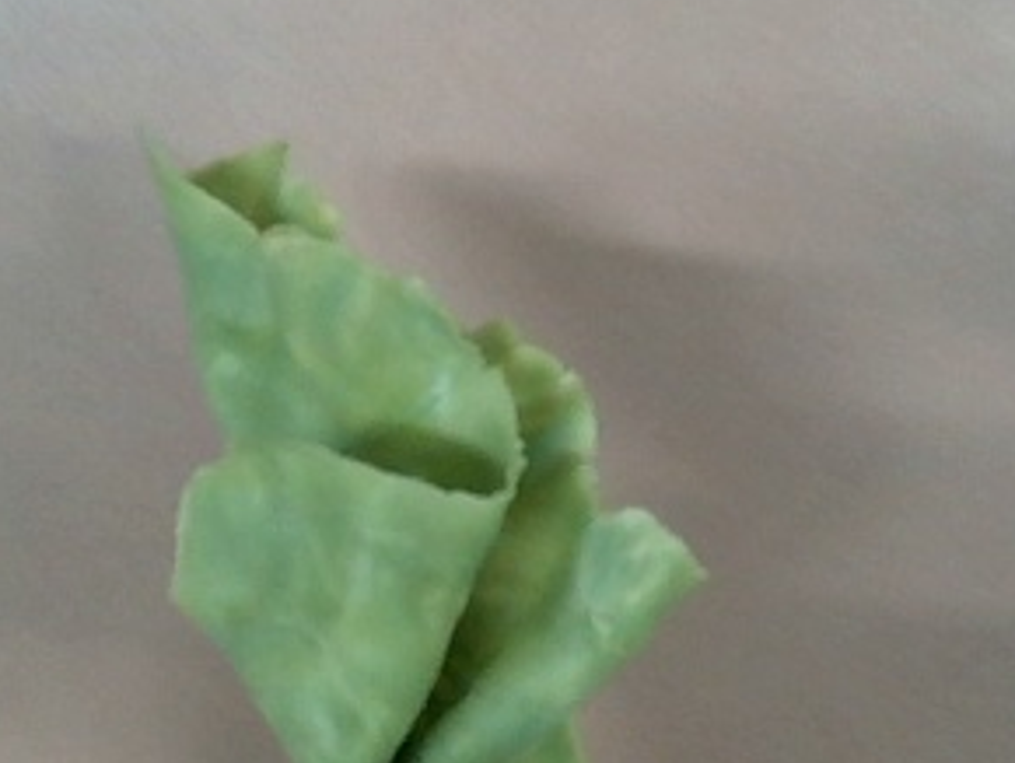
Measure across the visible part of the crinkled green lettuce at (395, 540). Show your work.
True size ≈ 4.4 cm
Endpoints: (229, 653), (589, 410)
Apparent size = √((589 − 229)² + (653 − 410)²) = 434 px
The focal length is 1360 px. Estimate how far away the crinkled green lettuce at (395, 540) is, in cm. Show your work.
Depth = focal length × true size ÷ apparent size = 1360 × 4.4 ÷ 434 = 13.8 cm
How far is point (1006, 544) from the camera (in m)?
0.224
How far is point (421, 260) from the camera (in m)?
0.225
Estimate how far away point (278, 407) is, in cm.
13.5
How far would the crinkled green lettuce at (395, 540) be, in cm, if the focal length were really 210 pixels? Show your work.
Depth = focal length × true size ÷ apparent size = 210 × 4.4 ÷ 434 = 2.1 cm
